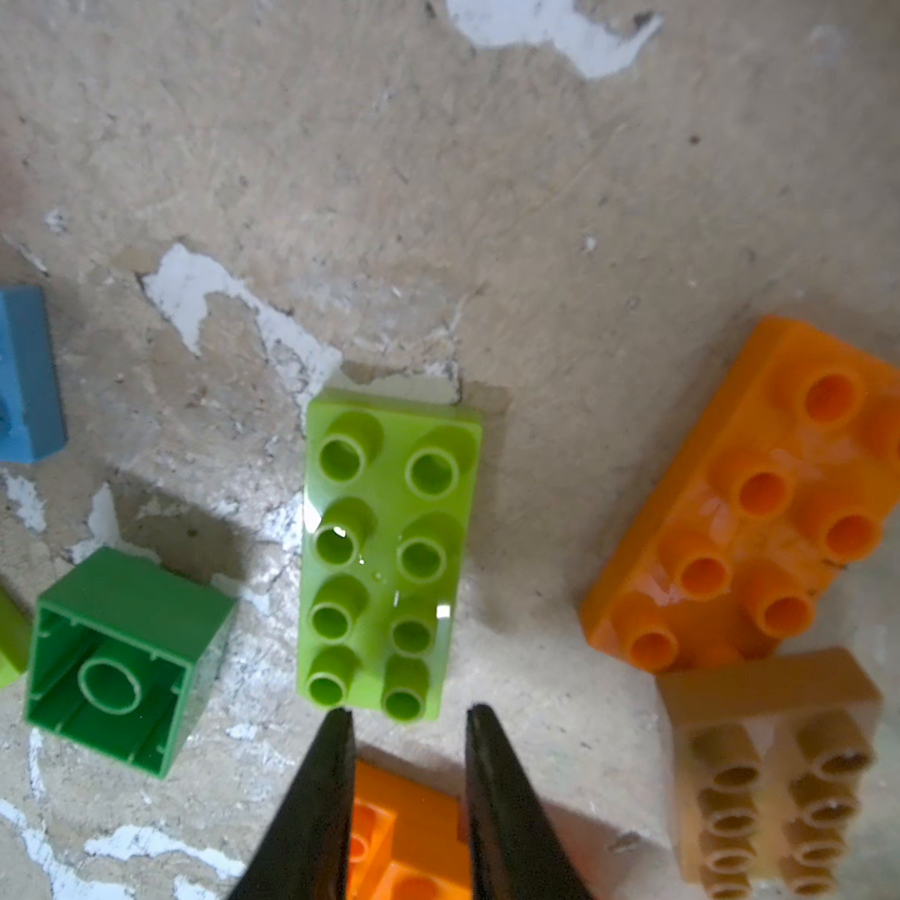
Does the orange brick seen at (820, 433) lie left or right of the jaws?
right
How far does the hand have to reach forward to get level with the lime green brick seen at (390, 476)? Use metres.
0.02 m
How far away from the viewer does the orange brick seen at (820, 433) sit? Use metres.
0.08 m
Operator question: how far should I jog the arm left/right and up/down to center on the lime green brick seen at (390, 476)? Use metres.
left 0.00 m, up 0.04 m
